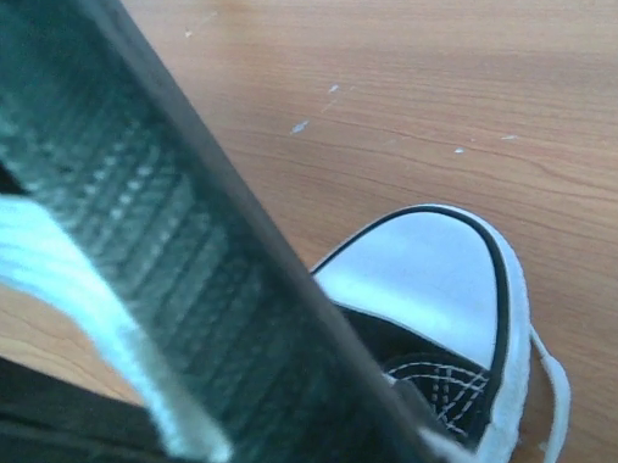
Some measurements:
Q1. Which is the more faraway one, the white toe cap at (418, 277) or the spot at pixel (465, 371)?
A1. The white toe cap at (418, 277).

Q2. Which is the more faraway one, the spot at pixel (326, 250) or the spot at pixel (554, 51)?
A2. The spot at pixel (554, 51).

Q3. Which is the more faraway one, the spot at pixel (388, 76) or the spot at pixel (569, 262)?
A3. The spot at pixel (388, 76).

